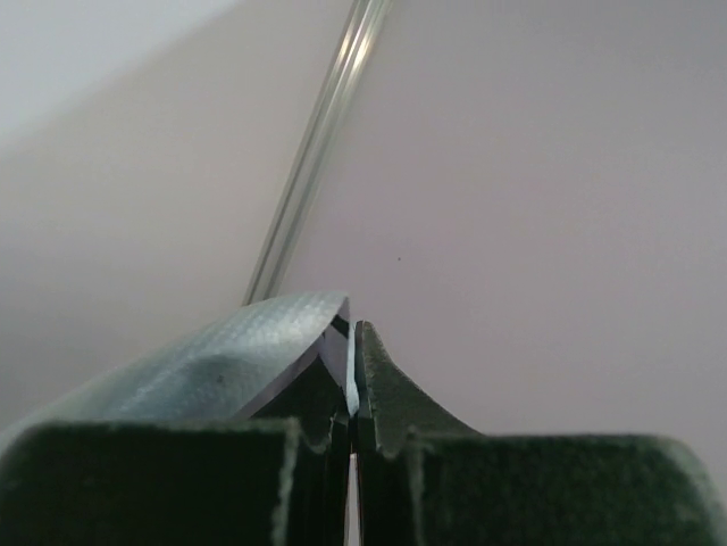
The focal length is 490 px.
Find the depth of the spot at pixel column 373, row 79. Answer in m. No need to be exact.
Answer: 0.58 m, roughly.
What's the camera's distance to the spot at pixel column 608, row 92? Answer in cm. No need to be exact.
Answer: I'd estimate 41 cm.
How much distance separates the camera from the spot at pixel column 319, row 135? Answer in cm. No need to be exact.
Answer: I'd estimate 61 cm.
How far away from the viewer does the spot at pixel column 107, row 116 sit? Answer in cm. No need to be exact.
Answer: The depth is 47 cm.
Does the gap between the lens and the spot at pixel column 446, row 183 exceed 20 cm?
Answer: yes
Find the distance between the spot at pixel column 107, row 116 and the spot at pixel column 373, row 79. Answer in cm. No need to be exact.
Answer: Straight line: 29 cm.
